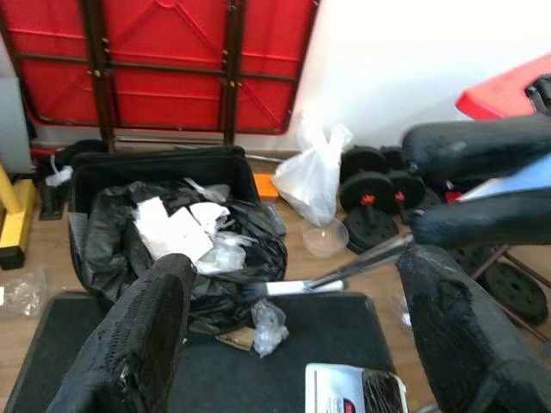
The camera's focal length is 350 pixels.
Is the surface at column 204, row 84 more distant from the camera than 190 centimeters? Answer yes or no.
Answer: No.
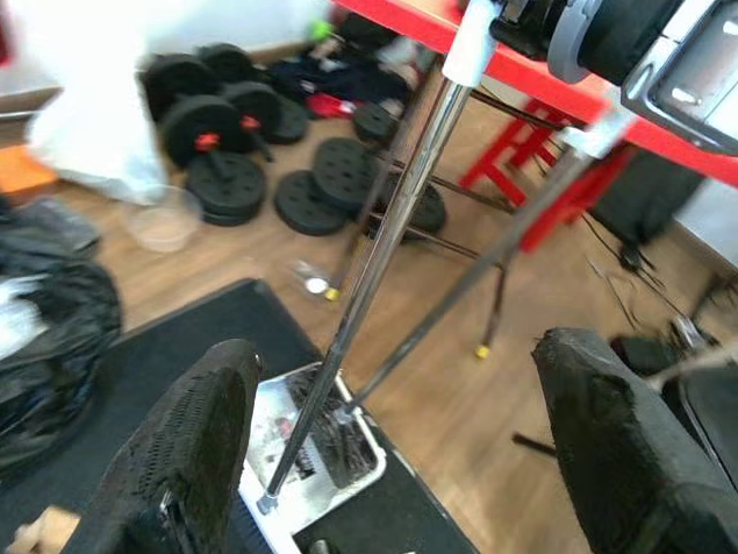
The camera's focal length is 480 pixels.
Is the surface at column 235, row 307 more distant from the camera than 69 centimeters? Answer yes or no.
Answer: Yes.
